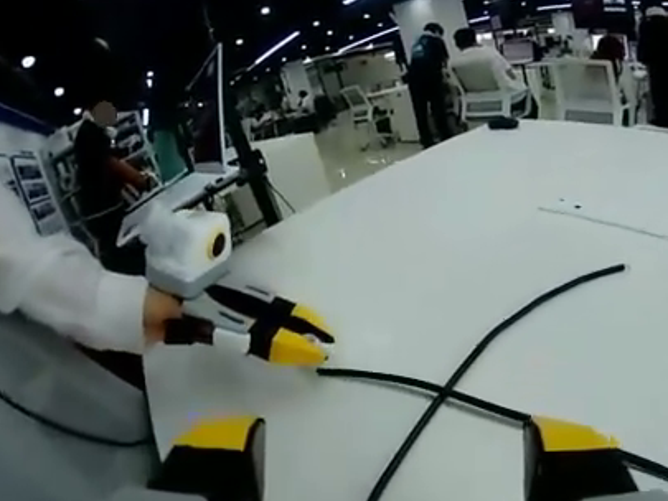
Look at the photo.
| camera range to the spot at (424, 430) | 22.2 cm. |
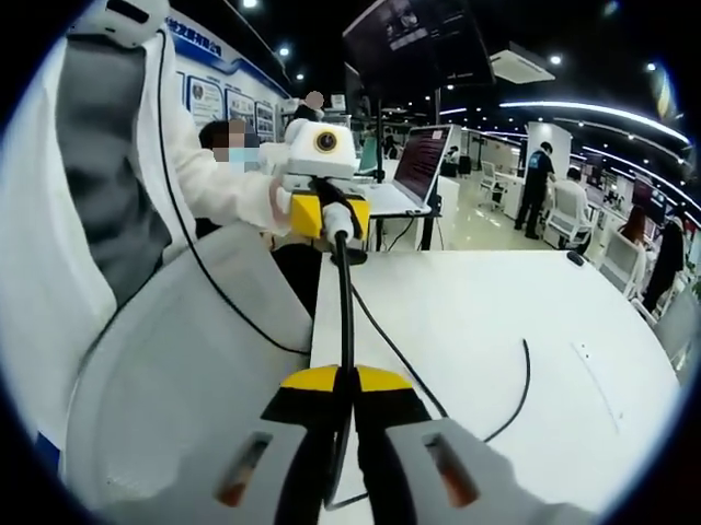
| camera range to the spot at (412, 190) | 65.7 cm. |
